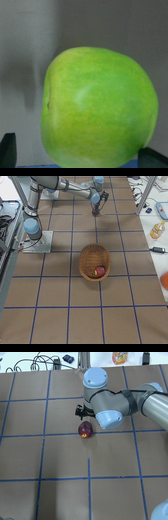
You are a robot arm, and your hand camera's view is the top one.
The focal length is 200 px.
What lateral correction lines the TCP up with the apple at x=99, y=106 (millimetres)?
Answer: 13 millimetres to the right
